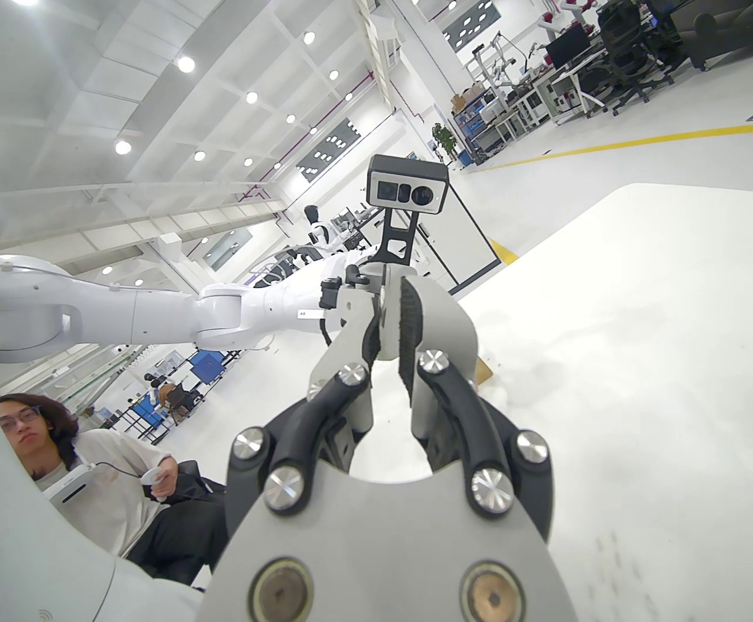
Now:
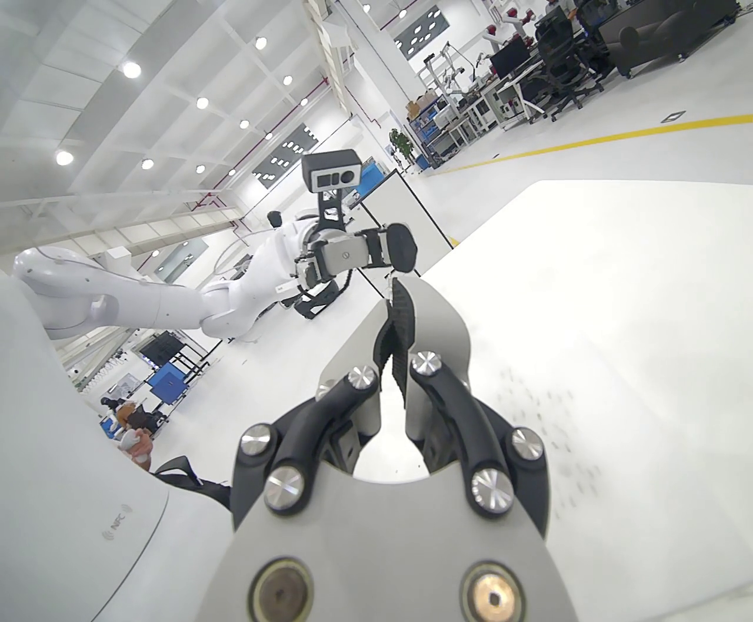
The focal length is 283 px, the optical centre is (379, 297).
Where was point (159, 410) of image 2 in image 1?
[196, 389]
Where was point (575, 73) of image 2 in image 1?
[642, 64]
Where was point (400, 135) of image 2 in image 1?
[444, 129]
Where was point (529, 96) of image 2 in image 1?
[588, 88]
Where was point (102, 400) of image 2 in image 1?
[146, 376]
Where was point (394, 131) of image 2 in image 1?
[437, 125]
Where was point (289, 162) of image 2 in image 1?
[332, 156]
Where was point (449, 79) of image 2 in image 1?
[499, 71]
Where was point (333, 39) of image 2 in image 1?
[380, 32]
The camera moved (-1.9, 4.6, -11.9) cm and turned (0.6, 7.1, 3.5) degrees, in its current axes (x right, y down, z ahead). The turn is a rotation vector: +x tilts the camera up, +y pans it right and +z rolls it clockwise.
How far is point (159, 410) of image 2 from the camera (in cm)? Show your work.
In image 1: (196, 389)
Lens distortion: too large to triangulate
Depth by eye ≈ 508.9 cm
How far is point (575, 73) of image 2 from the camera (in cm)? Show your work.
In image 1: (642, 64)
Lens distortion: too large to triangulate
Depth by eye ≈ 340.9 cm
